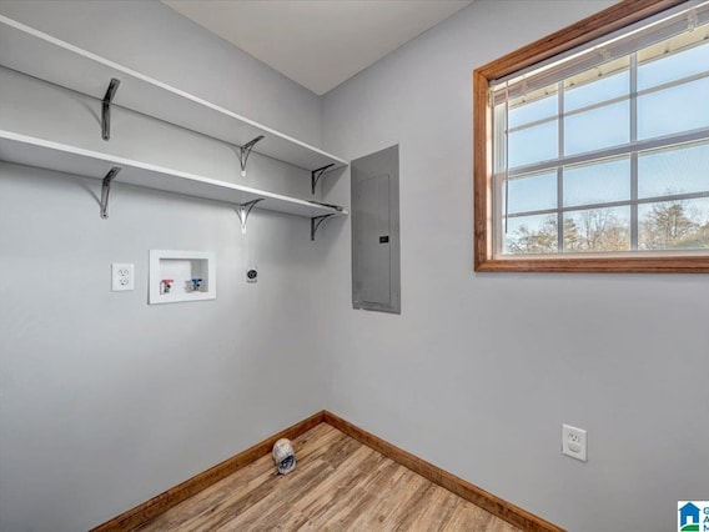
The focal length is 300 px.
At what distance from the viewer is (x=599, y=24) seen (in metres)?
1.16

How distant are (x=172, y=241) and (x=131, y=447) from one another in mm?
1003

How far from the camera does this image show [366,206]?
80.4 inches

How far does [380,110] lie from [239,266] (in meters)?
1.36

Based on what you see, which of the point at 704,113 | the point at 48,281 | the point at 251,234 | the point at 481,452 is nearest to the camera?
the point at 704,113

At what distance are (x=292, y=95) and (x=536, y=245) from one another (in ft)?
6.26

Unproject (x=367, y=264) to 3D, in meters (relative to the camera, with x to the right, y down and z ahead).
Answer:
(0.09, -0.01, 2.04)

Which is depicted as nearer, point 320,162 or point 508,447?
point 508,447

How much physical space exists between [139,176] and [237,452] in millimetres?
1625

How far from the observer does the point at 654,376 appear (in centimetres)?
108

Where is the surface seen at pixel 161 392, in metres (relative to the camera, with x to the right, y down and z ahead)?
(-0.97, 0.64, 1.53)

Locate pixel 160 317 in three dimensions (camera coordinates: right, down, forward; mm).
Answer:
(-977, 261, 1520)

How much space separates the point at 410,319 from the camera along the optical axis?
1.81 meters

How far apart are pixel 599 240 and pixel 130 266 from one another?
2.10 meters

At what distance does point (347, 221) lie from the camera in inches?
85.5

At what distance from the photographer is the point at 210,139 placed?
1728 millimetres

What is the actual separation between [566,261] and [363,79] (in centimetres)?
172

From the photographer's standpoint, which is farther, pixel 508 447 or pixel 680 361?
pixel 508 447

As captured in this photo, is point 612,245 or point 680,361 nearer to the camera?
point 680,361

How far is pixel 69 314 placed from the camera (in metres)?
1.27

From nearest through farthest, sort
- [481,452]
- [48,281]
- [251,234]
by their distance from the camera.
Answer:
[48,281] < [481,452] < [251,234]

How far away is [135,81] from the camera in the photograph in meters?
1.24

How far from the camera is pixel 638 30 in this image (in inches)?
44.3
